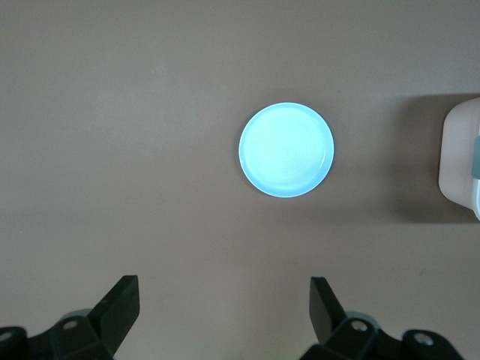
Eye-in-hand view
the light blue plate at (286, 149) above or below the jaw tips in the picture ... above
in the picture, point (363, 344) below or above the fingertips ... below
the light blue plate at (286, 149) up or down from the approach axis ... up
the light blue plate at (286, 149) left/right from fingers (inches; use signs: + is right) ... 3.8
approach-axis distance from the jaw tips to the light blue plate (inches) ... 16.8
